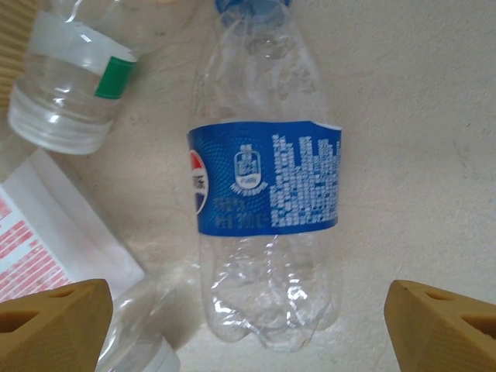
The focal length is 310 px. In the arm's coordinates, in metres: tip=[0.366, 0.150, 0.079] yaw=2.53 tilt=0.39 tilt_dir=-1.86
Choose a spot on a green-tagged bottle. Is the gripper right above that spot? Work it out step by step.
Green-tagged bottle: at (66, 101)
Going straight down, the gripper lands at: (265, 237)
Offset right in the picture ≈ -0.083 m
Offset up in the picture ≈ 0.065 m
Picture right, in the arm's axes = (cos(yaw), sin(yaw)) = (cos(2.53), sin(2.53)) = (-0.819, 0.574)
Picture up, in the arm's axes = (-sin(yaw), cos(yaw)) = (-0.574, -0.819)
Move = offset right × picture right + offset up × picture up = -0.083 × (-0.819, 0.574) + 0.065 × (-0.574, -0.819) = (0.031, -0.101) m
Goal = tip + move = (0.366, 0.150) + (0.031, -0.101) = (0.397, 0.049) m
Length of the move = √(0.031² + (-0.101)²) = 0.106 m
Lined up (within 0.02 m)? 0.106 ≥ 0.02, so no
